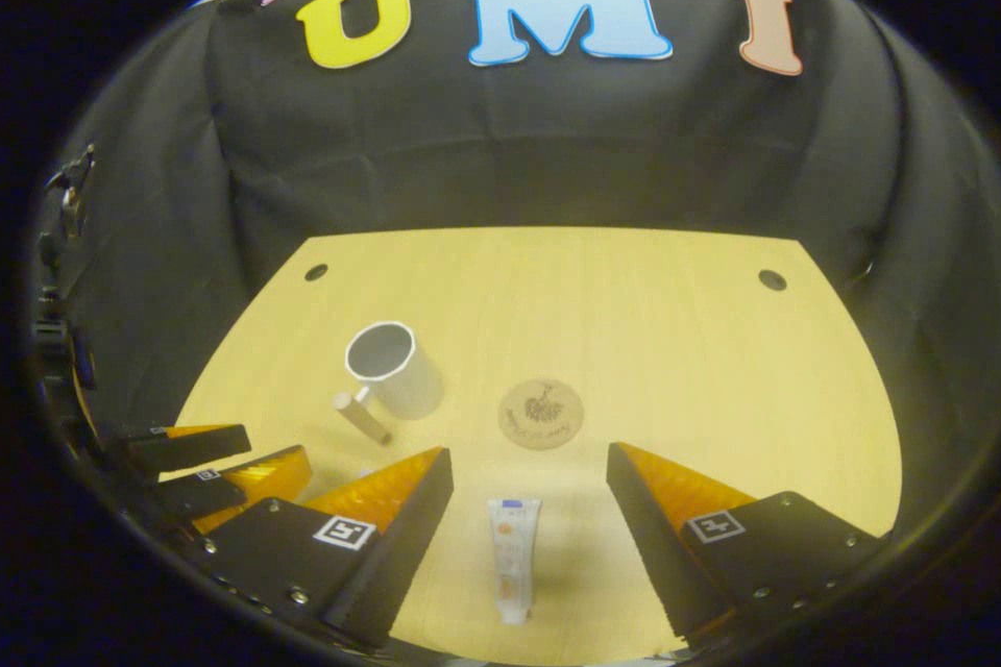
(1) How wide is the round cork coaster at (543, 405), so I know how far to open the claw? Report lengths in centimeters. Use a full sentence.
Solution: The width across the round cork coaster at (543, 405) works out to 8.2 centimeters.
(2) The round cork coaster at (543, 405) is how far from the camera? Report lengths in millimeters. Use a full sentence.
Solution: The camera sees the round cork coaster at (543, 405) at a depth of 332 millimeters.
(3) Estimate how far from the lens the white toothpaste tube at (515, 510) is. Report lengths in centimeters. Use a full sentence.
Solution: Measured from the camera, the white toothpaste tube at (515, 510) is 25.6 centimeters away.
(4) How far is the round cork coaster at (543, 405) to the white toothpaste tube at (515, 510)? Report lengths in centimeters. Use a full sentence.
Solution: The distance separating the round cork coaster at (543, 405) and the white toothpaste tube at (515, 510) is roughly 12.1 centimeters.
